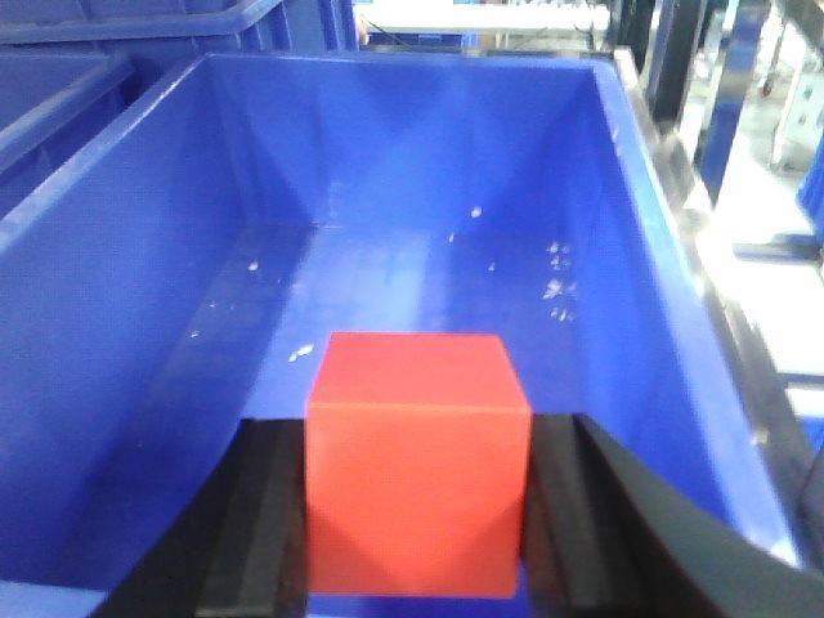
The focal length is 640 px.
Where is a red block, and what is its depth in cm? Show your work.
Pixel: (417, 458)
Edges: (306, 462), (527, 466)
Apparent span = √((527 − 306)² + (466 − 462)²) = 221 px
Physical span ≈ 3.6 cm
Depth = focal length × physical span ÷ apparent span = 640 × 3.6 ÷ 221 = 10.4 cm
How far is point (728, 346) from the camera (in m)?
0.48
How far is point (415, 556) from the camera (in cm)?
10.8
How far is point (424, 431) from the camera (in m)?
0.10
